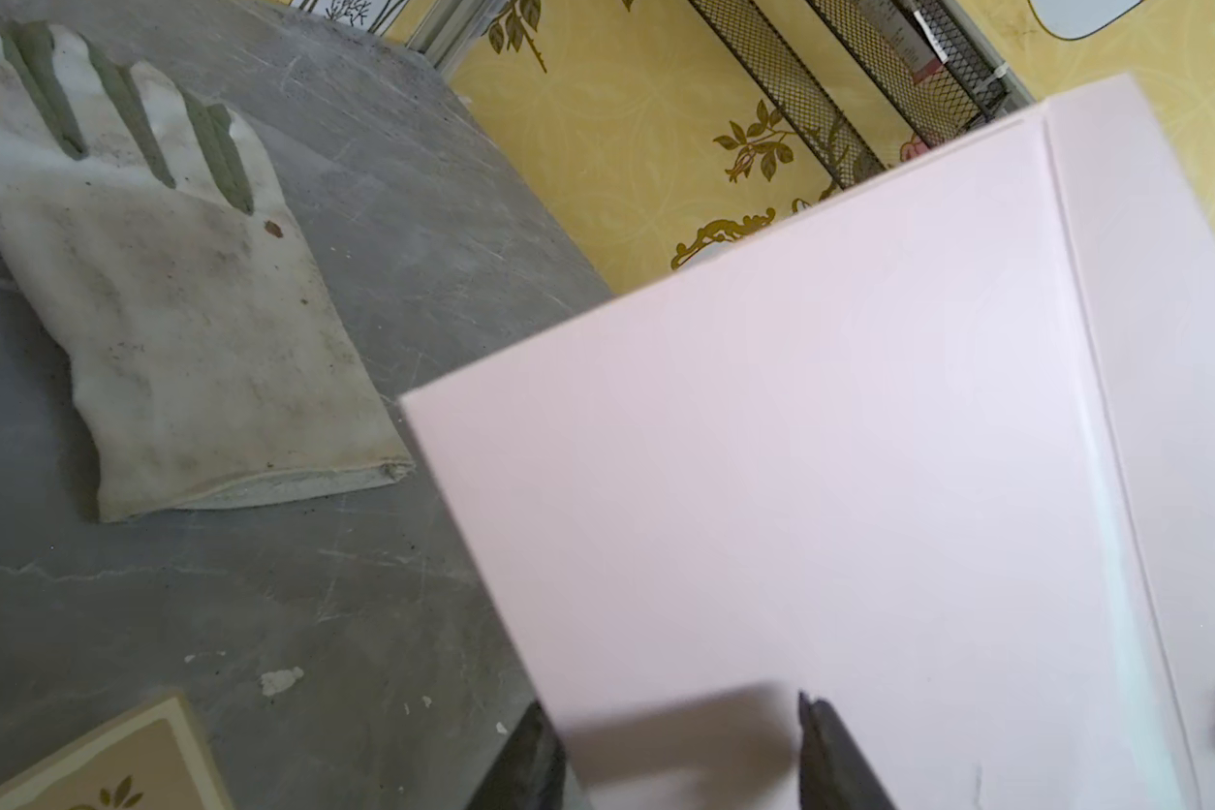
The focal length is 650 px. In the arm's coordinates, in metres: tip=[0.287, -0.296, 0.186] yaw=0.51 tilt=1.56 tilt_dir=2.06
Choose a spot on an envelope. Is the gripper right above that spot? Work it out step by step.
Envelope: at (914, 469)
Spot straight below the gripper: (671, 735)
Error right in the picture ≈ 0.005 m
Error up in the picture ≈ 0.020 m
Picture right, in the arm's axes = (cos(yaw), sin(yaw)) = (cos(0.51), sin(0.51)) = (0.873, 0.488)
Picture up, in the arm's axes = (-sin(yaw), cos(yaw)) = (-0.488, 0.873)
Move = error right · picture right + error up · picture up = 0.005 · (0.873, 0.488) + 0.020 · (-0.488, 0.873) = (-0.005, 0.020) m
Target = tip + move = (0.287, -0.296) + (-0.005, 0.020) = (0.282, -0.276) m
Length of the move = √((-0.005)² + 0.020²) = 0.021 m
Lined up (within 0.02 m)? 0.021 ≥ 0.02, so no
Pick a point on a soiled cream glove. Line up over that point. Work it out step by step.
Soiled cream glove: at (126, 195)
Spot straight below the gripper: (671, 735)
Error right in the picture ≈ -0.186 m
Error up in the picture ≈ 0.233 m
Picture right, in the arm's axes = (cos(yaw), sin(yaw)) = (cos(0.51), sin(0.51)) = (0.873, 0.488)
Picture up, in the arm's axes = (-sin(yaw), cos(yaw)) = (-0.488, 0.873)
Move = error right · picture right + error up · picture up = -0.186 · (0.873, 0.488) + 0.233 · (-0.488, 0.873) = (-0.276, 0.113) m
Target = tip + move = (0.287, -0.296) + (-0.276, 0.113) = (0.011, -0.183) m
Length of the move = √((-0.276)² + 0.113²) = 0.298 m
Lined up before the move (within 0.02 m)? 0.298 ≥ 0.02, so no
